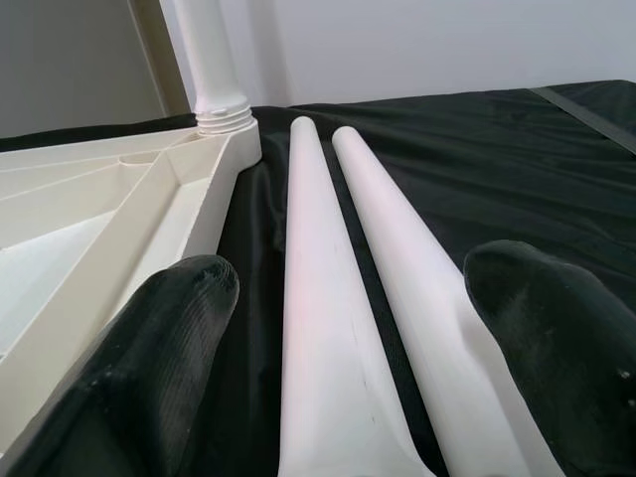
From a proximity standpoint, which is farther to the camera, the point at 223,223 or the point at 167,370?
the point at 223,223

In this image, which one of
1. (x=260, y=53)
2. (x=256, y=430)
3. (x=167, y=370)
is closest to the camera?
(x=167, y=370)

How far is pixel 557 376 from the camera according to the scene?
0.222 ft

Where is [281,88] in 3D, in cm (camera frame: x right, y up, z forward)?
(-5.8, 22.7, 63.2)

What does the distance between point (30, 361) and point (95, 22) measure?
916 millimetres

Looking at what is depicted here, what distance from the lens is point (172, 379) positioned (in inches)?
2.55

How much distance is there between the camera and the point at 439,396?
0.396ft

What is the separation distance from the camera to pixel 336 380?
11.5 centimetres

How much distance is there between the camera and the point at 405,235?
0.635 feet

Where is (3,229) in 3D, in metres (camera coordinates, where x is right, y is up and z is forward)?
(-0.225, 0.003, 0.287)

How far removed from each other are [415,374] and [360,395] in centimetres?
3.7

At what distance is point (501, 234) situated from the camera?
0.820 ft

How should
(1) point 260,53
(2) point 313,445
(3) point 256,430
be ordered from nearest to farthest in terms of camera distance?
(2) point 313,445 → (3) point 256,430 → (1) point 260,53

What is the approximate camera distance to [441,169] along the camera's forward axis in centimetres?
34.6

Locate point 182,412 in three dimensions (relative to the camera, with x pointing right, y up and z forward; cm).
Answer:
(-2.3, -3.1, 6.9)

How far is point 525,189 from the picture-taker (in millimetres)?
301

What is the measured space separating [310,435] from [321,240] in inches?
4.01

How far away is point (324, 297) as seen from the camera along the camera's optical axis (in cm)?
15.1

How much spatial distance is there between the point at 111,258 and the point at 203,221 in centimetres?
5.2

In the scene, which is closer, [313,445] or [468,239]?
[313,445]

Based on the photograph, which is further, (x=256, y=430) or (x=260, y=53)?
(x=260, y=53)

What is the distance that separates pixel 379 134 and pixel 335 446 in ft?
1.185

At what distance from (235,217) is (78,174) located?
0.145m
